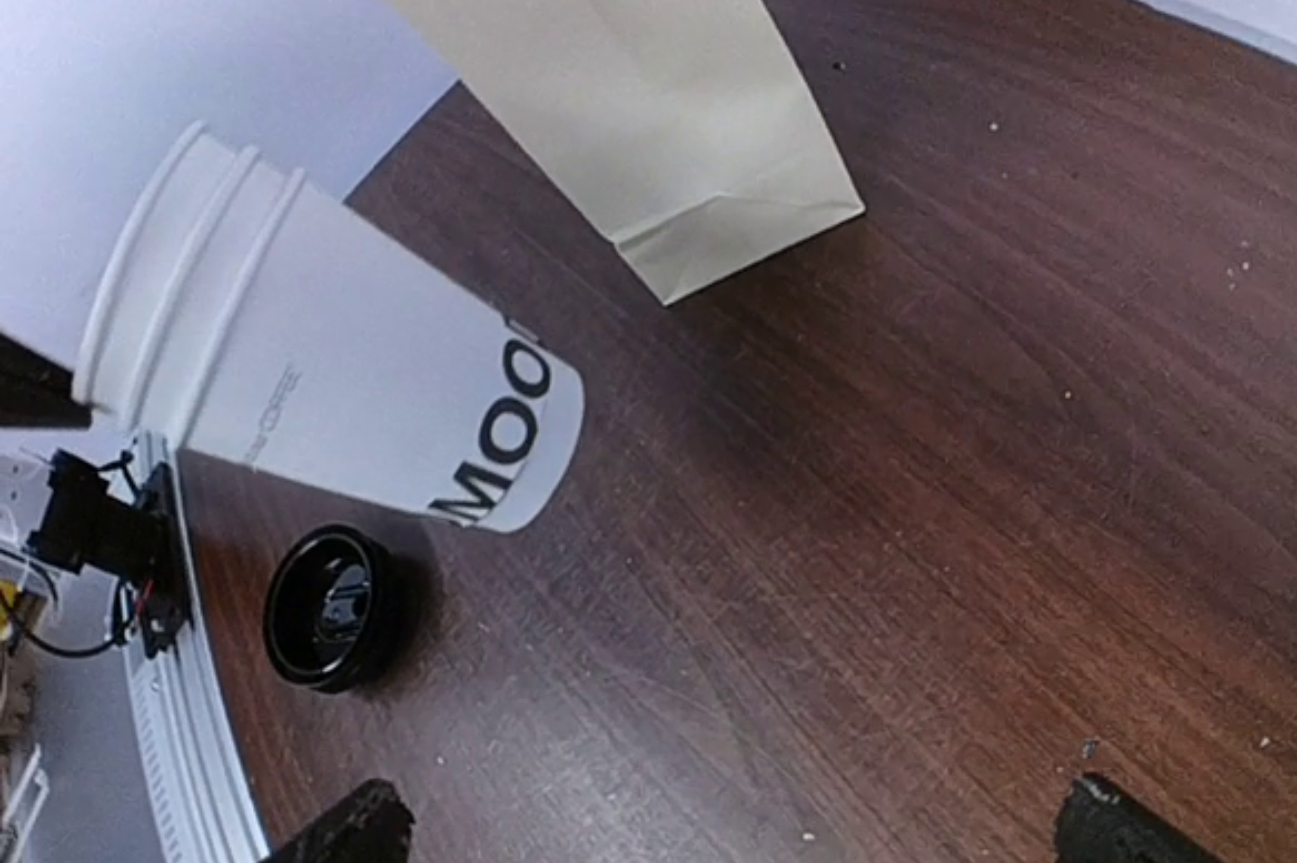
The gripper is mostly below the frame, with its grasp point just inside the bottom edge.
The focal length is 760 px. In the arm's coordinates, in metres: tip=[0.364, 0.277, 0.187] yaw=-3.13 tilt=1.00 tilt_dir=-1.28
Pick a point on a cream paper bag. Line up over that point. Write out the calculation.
Cream paper bag: pixel (610, 27)
Spot straight below the gripper: (935, 822)
Error right in the picture ≈ -0.050 m
Error up in the picture ≈ 0.255 m
Picture right, in the arm's axes = (cos(yaw), sin(yaw)) = (cos(-3.13), sin(-3.13)) = (-1.000, -0.012)
Picture up, in the arm's axes = (-sin(yaw), cos(yaw)) = (0.012, -1.000)
Move = error right × picture right + error up × picture up = -0.050 × (-1.000, -0.012) + 0.255 × (0.012, -1.000) = (0.053, -0.254) m
Goal = tip + move = (0.364, 0.277) + (0.053, -0.254) = (0.417, 0.023) m
Distance to move = √(0.053² + (-0.254)²) = 0.259 m
Lined up before moving (within 0.02 m)? 0.259 ≥ 0.02, so no
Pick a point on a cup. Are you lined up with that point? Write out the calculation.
Cup: pixel (263, 332)
Spot straight below the gripper: (935, 822)
Error right in the picture ≈ -0.107 m
Error up in the picture ≈ 0.101 m
Picture right, in the arm's axes = (cos(yaw), sin(yaw)) = (cos(-3.13), sin(-3.13)) = (-1.000, -0.012)
Picture up, in the arm's axes = (-sin(yaw), cos(yaw)) = (0.012, -1.000)
Move = error right × picture right + error up × picture up = -0.107 × (-1.000, -0.012) + 0.101 × (0.012, -1.000) = (0.108, -0.100) m
Goal = tip + move = (0.364, 0.277) + (0.108, -0.100) = (0.472, 0.177) m
Distance to move = √(0.108² + (-0.100)²) = 0.147 m
Lined up (within 0.02 m)? 0.147 ≥ 0.02, so no
